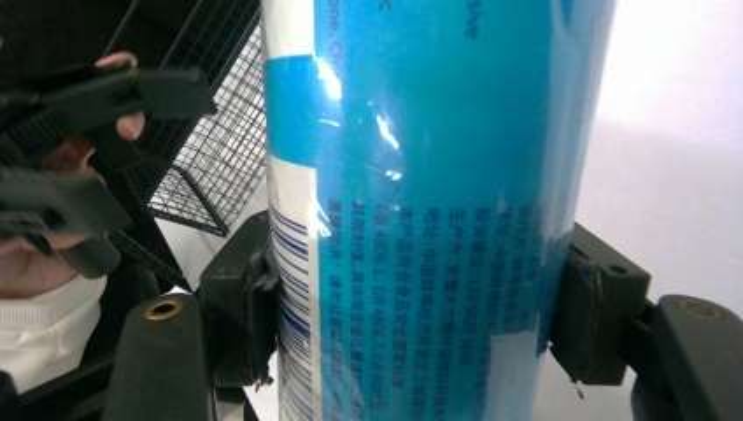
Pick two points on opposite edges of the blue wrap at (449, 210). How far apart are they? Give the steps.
Actual size ~ 5.3 cm
Opposite edges: (272, 210), (573, 210)
Size in the image = 573 - 272 = 301 px
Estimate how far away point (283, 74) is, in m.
0.060
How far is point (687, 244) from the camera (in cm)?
15.3
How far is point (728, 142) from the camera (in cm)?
15.5
